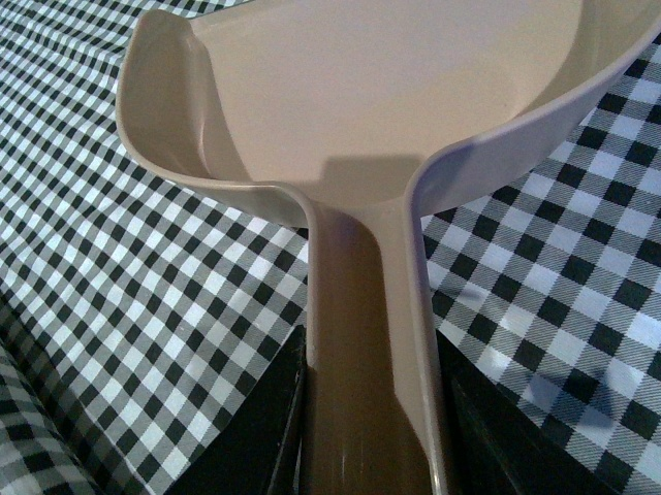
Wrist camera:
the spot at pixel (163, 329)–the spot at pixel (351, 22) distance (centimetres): 19.5
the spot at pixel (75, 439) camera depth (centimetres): 22.5
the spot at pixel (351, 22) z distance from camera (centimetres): 21.4
